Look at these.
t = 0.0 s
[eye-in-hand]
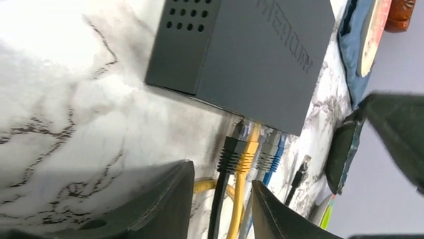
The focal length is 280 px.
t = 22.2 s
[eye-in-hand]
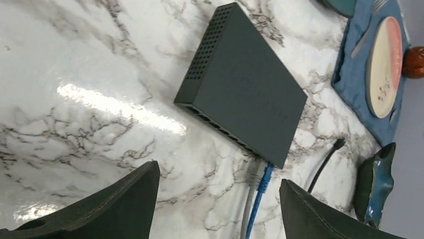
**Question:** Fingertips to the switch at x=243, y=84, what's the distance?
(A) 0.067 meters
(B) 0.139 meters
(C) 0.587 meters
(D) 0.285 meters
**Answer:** (B) 0.139 meters

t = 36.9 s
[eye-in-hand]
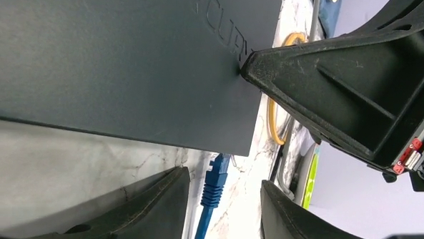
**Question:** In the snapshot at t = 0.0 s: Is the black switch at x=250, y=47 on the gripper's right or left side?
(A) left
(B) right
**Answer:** (B) right

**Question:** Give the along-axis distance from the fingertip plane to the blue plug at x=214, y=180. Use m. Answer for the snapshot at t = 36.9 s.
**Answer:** 0.011 meters.

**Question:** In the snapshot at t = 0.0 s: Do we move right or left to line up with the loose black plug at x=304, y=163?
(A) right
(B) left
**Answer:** (A) right

